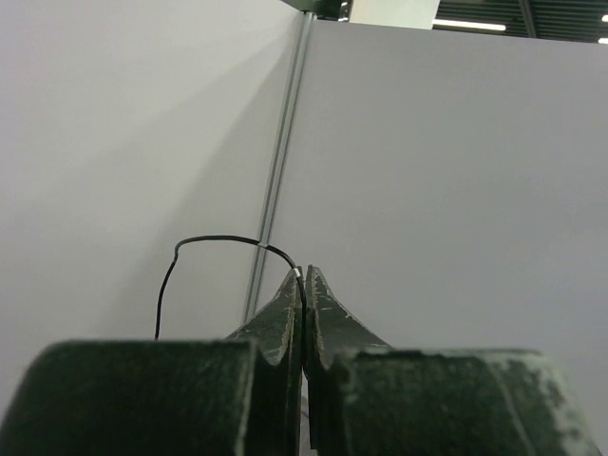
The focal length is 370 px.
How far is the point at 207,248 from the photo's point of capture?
90.2 centimetres

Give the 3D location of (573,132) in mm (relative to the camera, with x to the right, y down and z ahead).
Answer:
(458, -168, 641)

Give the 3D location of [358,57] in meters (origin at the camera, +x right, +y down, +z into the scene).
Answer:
(0.110, -0.388, 0.839)

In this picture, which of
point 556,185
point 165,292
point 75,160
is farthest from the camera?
point 165,292

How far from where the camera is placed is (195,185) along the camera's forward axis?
2.651 ft

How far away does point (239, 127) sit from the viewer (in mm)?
857

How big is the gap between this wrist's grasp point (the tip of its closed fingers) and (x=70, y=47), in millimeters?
593

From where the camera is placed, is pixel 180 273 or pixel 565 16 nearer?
pixel 180 273

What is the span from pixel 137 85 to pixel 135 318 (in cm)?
47.2

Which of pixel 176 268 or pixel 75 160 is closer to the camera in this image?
pixel 75 160

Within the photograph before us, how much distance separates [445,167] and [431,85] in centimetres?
17.0

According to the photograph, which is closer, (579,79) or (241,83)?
(579,79)

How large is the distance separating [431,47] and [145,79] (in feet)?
1.821

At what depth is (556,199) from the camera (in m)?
0.666

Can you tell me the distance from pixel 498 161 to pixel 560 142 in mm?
103

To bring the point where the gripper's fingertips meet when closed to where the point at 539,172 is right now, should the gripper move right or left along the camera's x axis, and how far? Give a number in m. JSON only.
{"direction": "right", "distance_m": 0.422}

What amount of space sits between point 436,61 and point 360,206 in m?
0.345

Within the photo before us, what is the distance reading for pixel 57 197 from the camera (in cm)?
58.7

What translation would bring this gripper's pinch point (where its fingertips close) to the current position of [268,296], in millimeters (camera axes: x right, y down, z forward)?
(-119, 178, 937)

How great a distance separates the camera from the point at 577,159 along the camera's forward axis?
64.2 centimetres

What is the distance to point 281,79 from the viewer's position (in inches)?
35.99

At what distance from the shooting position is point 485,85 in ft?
2.318

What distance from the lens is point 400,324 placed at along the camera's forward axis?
866 mm

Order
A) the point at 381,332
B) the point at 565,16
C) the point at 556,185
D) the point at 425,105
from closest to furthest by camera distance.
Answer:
1. the point at 556,185
2. the point at 425,105
3. the point at 381,332
4. the point at 565,16

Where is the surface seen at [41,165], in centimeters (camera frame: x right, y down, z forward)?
(-40.4, -9.5, 55.4)

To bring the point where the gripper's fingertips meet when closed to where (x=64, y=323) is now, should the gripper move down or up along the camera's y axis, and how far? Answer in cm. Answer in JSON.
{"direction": "down", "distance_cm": 15.1}

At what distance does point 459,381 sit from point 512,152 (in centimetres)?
77.4
